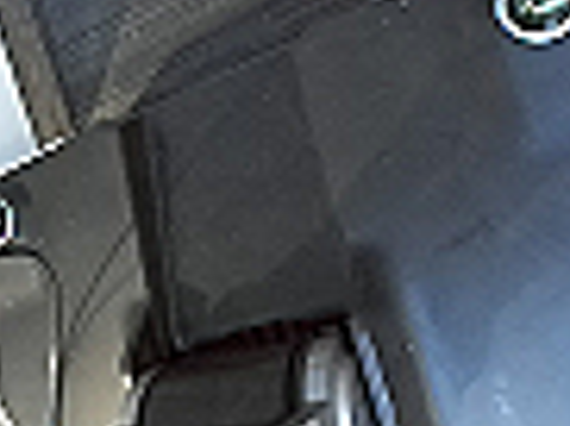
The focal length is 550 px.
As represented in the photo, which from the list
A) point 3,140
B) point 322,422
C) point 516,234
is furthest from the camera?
point 3,140

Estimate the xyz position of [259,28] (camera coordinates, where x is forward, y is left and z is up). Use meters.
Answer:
(0.748, 0.035, 0.254)

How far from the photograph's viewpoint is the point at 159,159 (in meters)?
0.550

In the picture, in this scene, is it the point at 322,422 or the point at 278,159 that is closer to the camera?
the point at 322,422

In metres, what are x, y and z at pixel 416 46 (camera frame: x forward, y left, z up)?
(0.424, -0.097, 0.125)

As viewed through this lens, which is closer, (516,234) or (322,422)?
(322,422)

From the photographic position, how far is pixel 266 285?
1.582ft

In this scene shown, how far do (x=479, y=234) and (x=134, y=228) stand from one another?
29.8 cm

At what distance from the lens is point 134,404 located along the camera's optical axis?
0.406 meters

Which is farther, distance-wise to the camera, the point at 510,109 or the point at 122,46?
the point at 122,46

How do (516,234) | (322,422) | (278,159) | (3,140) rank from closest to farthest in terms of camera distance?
(322,422) → (516,234) → (278,159) → (3,140)

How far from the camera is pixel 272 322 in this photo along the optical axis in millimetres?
475

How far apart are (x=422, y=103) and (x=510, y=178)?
0.267 feet

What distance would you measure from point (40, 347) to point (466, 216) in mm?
428

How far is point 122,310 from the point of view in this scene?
50.8 centimetres

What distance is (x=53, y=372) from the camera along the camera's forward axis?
534mm

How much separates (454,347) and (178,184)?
0.945 feet

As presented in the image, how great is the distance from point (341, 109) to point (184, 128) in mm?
178

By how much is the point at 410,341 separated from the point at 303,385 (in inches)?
3.87

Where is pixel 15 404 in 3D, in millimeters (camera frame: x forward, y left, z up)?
(554, 286, -204)

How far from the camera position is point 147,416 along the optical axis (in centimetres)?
39.5

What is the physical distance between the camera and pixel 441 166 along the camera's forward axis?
41.3cm

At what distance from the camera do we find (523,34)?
0.391 metres
